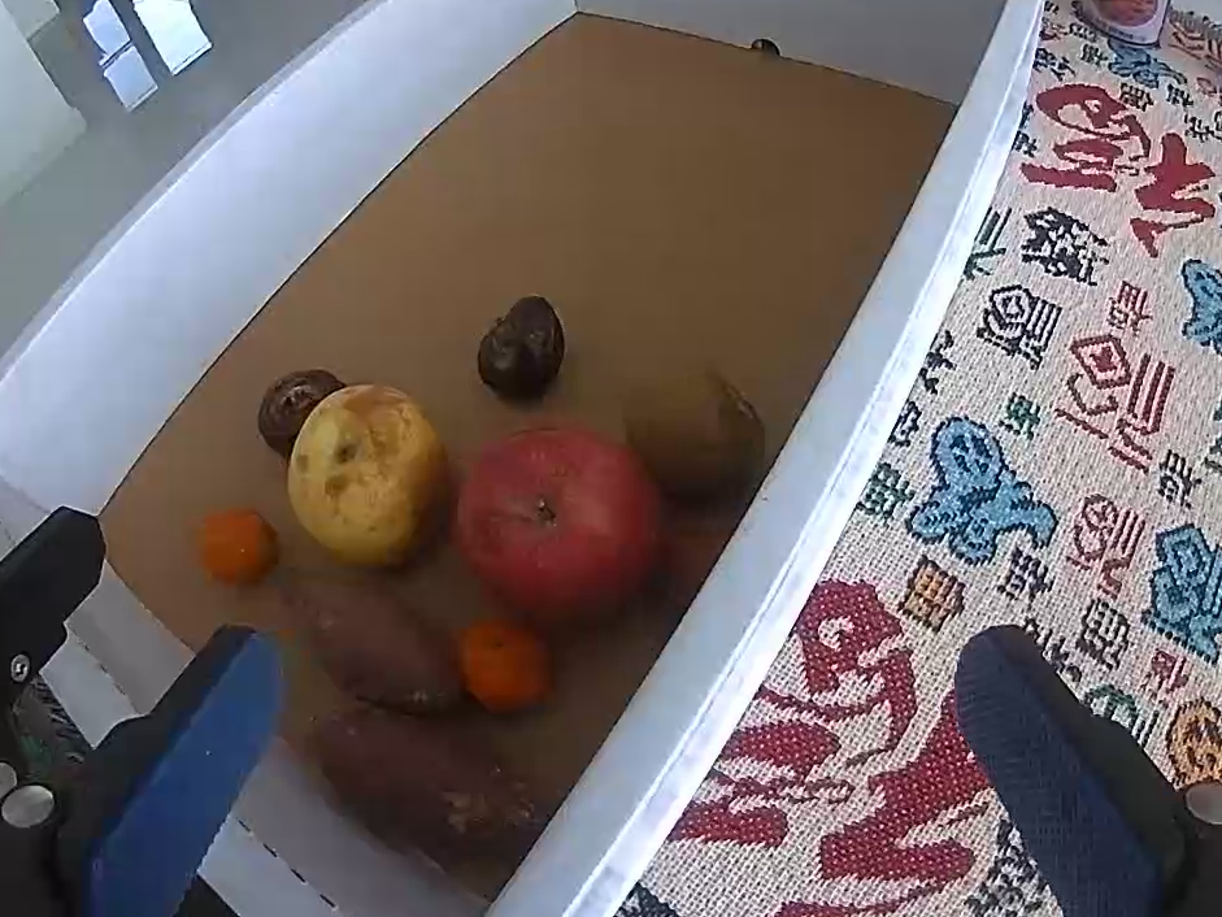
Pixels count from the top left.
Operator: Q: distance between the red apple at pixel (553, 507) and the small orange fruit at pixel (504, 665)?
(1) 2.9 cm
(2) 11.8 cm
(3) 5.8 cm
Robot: (3)
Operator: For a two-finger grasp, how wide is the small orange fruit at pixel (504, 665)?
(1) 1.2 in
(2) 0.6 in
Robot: (1)
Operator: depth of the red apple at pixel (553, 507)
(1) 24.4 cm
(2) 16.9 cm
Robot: (1)
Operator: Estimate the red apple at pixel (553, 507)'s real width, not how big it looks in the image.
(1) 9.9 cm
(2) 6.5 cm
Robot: (2)
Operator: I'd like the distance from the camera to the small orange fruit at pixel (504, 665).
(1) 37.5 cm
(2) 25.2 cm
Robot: (2)
